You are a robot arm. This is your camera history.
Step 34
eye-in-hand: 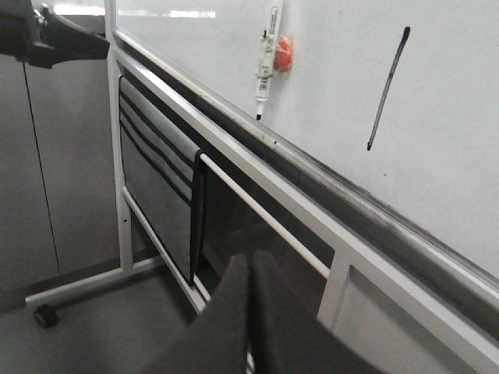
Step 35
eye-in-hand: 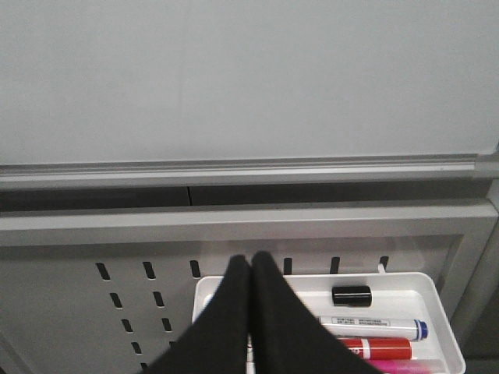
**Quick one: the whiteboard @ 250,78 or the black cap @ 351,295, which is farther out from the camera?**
The black cap

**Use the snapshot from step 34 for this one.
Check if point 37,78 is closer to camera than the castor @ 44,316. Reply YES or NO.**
YES

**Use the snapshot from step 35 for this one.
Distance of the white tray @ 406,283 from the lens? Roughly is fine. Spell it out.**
Thirty-six centimetres

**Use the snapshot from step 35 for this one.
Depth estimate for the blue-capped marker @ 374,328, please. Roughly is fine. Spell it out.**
Thirty-three centimetres

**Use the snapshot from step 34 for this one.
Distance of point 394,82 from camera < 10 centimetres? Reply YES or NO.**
NO

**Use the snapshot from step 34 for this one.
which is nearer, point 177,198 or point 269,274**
Point 269,274

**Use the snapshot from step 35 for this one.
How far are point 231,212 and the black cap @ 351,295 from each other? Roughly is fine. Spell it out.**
Fourteen centimetres

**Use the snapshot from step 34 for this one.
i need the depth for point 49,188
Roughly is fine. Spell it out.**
Ninety-two centimetres

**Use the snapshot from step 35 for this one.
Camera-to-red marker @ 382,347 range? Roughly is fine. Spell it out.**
Thirty-two centimetres

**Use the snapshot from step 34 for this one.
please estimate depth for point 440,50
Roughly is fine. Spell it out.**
Twenty-five centimetres

